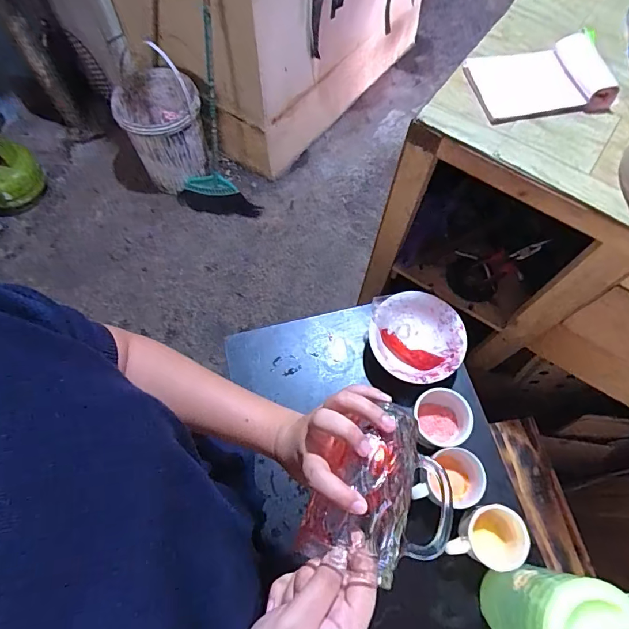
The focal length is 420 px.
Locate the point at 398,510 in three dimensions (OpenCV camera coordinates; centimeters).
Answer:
(6.3, 14.6, 31.5)

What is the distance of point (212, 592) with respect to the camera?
0.324 metres

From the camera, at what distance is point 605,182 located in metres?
0.511

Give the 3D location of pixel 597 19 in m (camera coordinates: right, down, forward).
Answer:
(0.426, -0.445, 0.638)

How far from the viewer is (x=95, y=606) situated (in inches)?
9.60

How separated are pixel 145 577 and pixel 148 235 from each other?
1482mm

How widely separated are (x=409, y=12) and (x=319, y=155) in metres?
0.765

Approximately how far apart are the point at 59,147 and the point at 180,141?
64.5 centimetres

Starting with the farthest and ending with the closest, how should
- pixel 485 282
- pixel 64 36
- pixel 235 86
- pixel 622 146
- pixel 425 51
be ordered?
pixel 425 51 > pixel 64 36 > pixel 235 86 > pixel 485 282 > pixel 622 146

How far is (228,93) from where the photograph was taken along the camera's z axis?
4.605 feet

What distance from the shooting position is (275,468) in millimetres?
666

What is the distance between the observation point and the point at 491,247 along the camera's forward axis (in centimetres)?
81.6

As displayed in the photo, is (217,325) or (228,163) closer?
(217,325)

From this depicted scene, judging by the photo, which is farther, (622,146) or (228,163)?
(228,163)

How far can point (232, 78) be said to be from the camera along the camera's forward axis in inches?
52.48

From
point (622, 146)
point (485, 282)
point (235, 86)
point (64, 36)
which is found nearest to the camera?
point (622, 146)

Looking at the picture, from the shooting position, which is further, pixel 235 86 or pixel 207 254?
pixel 207 254

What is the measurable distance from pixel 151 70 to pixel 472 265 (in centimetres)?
125.5

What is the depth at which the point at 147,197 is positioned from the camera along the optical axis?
5.385 feet

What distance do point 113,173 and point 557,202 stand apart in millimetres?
1646

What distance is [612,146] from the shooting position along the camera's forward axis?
535mm

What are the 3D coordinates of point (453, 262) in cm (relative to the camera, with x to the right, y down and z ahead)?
(26.9, -10.0, 81.8)

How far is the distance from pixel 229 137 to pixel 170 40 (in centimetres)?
35.4
